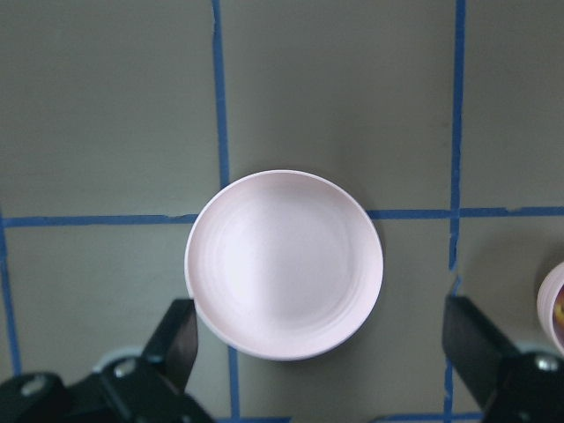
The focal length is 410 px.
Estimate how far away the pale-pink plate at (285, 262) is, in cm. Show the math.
Physical size: about 19.9 cm
Opposite edges: (214, 196), (351, 333)
Size in pixels = sqrt((351 - 214)^2 + (333 - 196)^2) = 194 px
Distance = focal length * physical size / size in pixels = 410 * 19.9 / 194 = 42.1 cm
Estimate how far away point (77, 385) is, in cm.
10.5
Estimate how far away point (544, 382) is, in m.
0.094
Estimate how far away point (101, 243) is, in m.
0.435
